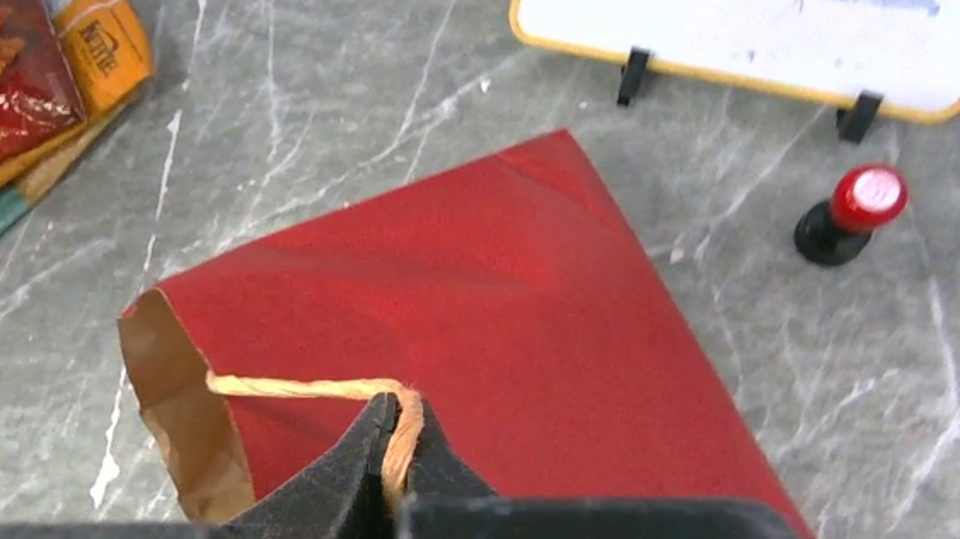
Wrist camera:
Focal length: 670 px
How long is the red-capped marker near (870, 197)? (Unit: metres) Answer in JSON.
Answer: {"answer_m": 0.078}
Does a 0.02 m opening suffice to grasp the red-capped marker near (870, 197) across its width? Answer in JSON.
Answer: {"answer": false}
